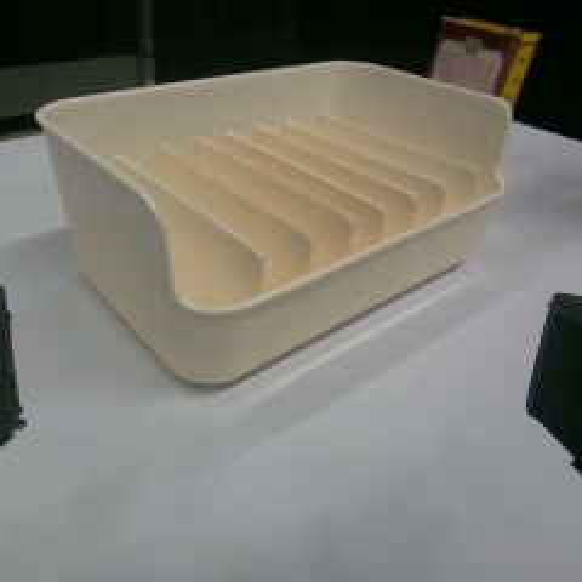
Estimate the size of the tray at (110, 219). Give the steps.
Physical size ≈ 23.7 cm
Opposite edges: (77, 252), (503, 188)
Size in the image = √((503 - 77)² + (252 - 188)²) = 431 px
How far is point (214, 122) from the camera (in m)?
0.314
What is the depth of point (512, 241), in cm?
35.2
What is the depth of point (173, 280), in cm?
19.6
